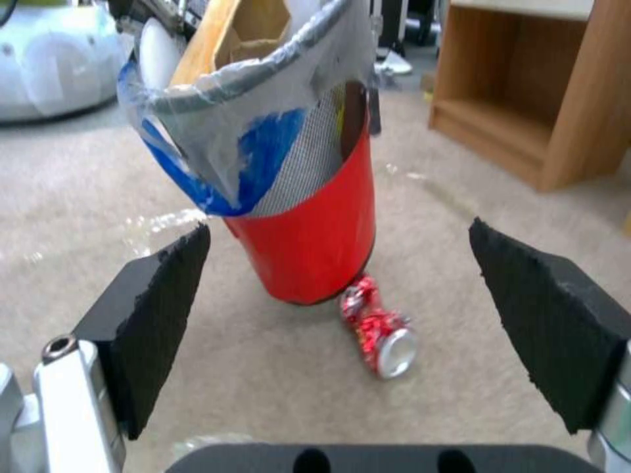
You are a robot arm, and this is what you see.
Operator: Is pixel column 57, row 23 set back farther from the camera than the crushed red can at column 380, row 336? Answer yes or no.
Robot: yes
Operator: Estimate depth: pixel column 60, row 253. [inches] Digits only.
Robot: 22.6
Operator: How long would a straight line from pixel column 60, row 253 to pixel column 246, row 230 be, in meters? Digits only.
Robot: 0.452
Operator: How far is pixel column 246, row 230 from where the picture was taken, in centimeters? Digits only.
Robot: 34.1
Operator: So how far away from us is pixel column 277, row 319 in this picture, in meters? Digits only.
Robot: 0.479
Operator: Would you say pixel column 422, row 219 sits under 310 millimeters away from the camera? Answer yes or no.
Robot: no
